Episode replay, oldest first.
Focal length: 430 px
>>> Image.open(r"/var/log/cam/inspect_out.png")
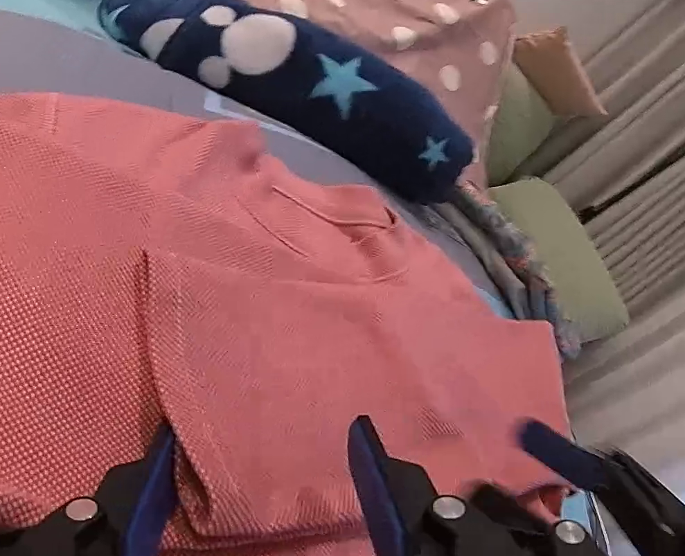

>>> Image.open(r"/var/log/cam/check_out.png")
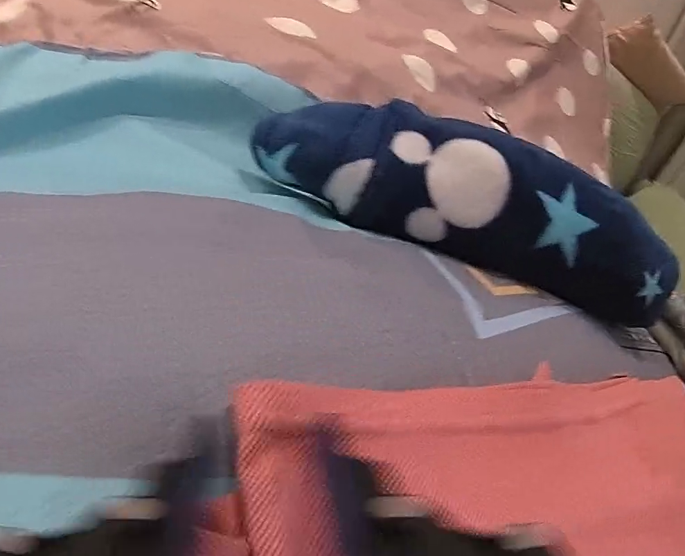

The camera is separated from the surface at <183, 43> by 375mm.
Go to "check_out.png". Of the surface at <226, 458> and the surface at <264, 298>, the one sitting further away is the surface at <264, 298>.
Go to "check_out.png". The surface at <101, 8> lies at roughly 372mm from the camera.
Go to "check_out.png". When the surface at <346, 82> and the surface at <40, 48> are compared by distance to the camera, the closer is the surface at <40, 48>.
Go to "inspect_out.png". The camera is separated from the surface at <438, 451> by 180mm.
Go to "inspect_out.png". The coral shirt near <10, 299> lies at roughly 88mm from the camera.
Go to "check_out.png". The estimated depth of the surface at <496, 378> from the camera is 188mm.
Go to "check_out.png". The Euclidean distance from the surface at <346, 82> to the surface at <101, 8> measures 309mm.
